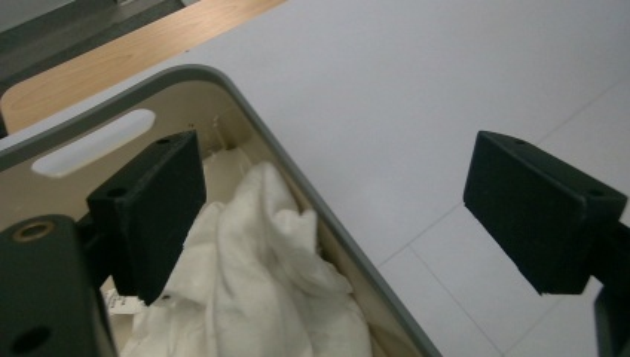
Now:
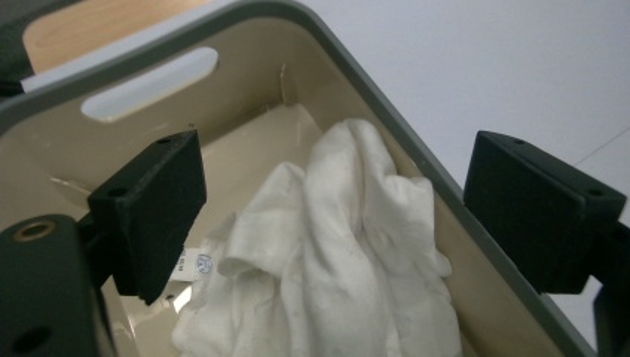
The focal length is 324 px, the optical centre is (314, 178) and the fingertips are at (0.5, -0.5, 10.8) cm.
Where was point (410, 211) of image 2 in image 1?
[293, 240]
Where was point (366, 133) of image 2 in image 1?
[267, 174]
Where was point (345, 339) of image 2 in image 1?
[239, 353]
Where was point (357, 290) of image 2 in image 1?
[252, 310]
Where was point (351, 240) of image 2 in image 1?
[255, 267]
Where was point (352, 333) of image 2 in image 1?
[245, 348]
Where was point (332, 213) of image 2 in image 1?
[237, 244]
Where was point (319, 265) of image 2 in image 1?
[224, 291]
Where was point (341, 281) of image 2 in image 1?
[238, 303]
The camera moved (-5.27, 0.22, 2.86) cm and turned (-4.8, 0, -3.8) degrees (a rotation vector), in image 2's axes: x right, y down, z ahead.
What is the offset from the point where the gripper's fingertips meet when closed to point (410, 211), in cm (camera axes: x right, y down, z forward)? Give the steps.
Same point in image 1: (293, 240)
Lens distortion: small
Without the rotation = (293, 240) rotated by (4.8, 0, 3.8) degrees = (290, 211)
Disparity in x = 290 − 410 = -120 px
Pixels from centre = 290 − 314 = -24 px
Depth = (focal length × move right − pixels from centre × move ahead) / disparity = (324 × (-5.27) − (-24) × 2.86) / (-120) = (-1707.48 − (-68.64)) / (-120) = -1638.84 / (-120) = 13.7 cm
Right of the camera = (x − centre x) × depth / focal length = (410 − 314) × 13.7 / 324 = 4.1 cm
Down from the camera = (y − centre y) × depth / focal length = (211 − 178) × 13.7 / 324 = 1.4 cm
Offset = (right, down, depth) − fingertips = (4.1, 1.4, 13.7) − (0.5, -0.5, 10.8) = (3.6, 1.9, 2.9) cm
Between the fingers? no
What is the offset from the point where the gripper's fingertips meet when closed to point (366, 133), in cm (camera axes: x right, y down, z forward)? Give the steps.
Same point in image 1: (267, 174)
Lens distortion: small
Without the rotation = (267, 174) rotated by (4.8, 0, 3.8) degrees = (268, 144)
Disparity in x = 268 − 366 = -98 px
Pixels from centre = 268 − 314 = -46 px
Depth = (focal length × move right − pixels from centre × move ahead) / disparity = (324 × (-5.27) − (-46) × 2.86) / (-98) = (-1707.48 − (-131.56)) / (-98) = -1575.92 / (-98) = 16.1 cm
Right of the camera = (x − centre x) × depth / focal length = (366 − 314) × 16.1 / 324 = 2.6 cm
Down from the camera = (y − centre y) × depth / focal length = (133 − 178) × 16.1 / 324 = -2.2 cm
Offset = (right, down, depth) − fingertips = (2.6, -2.2, 16.1) − (0.5, -0.5, 10.8) = (2.1, -1.7, 5.3) cm
Between the fingers? no
